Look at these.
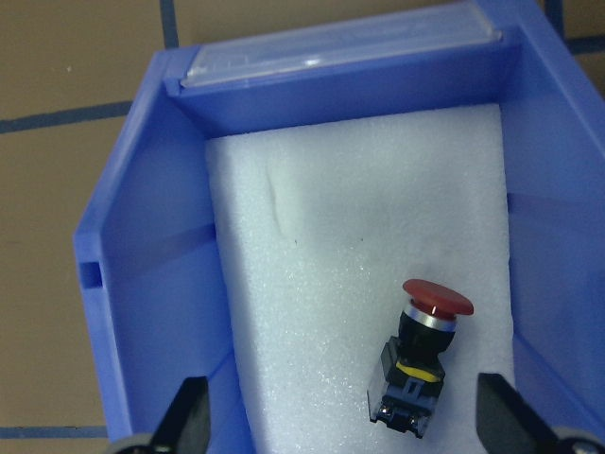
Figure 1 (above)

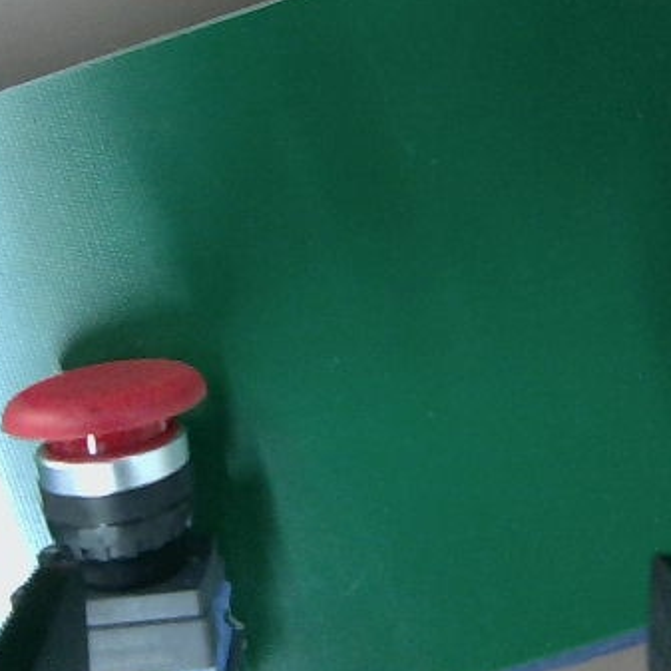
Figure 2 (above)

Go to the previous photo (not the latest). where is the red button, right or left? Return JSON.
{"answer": "right"}

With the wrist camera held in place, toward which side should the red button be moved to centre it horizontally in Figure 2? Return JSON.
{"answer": "right"}

